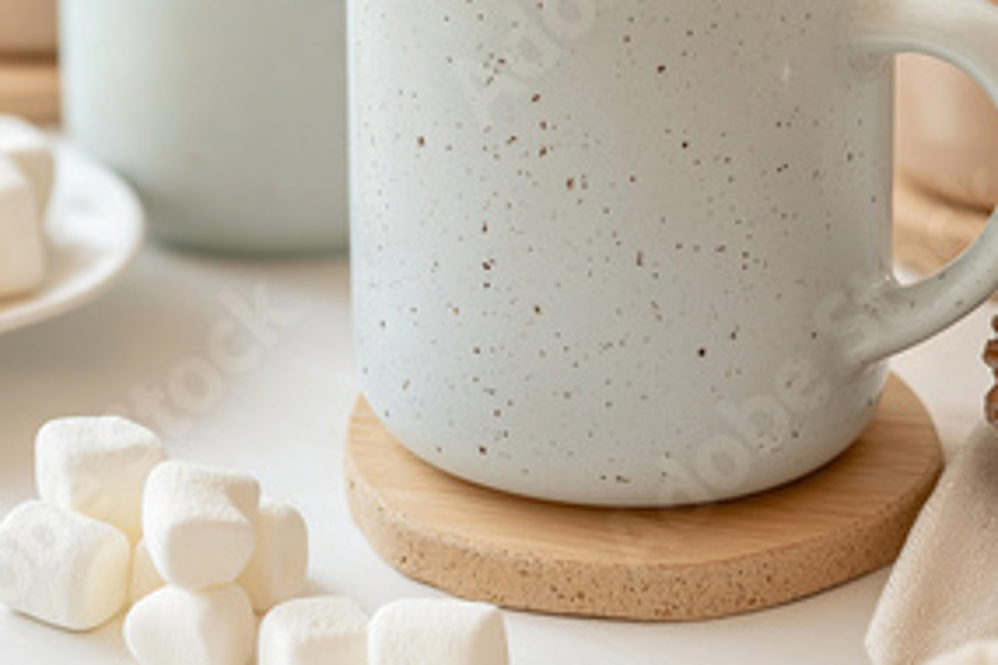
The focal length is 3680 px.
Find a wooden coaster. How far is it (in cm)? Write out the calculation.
Pixel: (649, 540)
Edges: (369, 540), (915, 512)
Size in the image = sqrt((915 - 369)**2 + (540 - 512)**2) = 547 px
Actual size ~ 9.1 cm
Distance = focal length * actual size / size in the image = 3680 * 9.1 / 547 = 61.2 cm
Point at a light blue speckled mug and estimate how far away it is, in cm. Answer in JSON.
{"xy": [656, 208], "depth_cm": 59.9}
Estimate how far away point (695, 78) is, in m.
0.60
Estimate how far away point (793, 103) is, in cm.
60.6
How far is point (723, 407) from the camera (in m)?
0.61
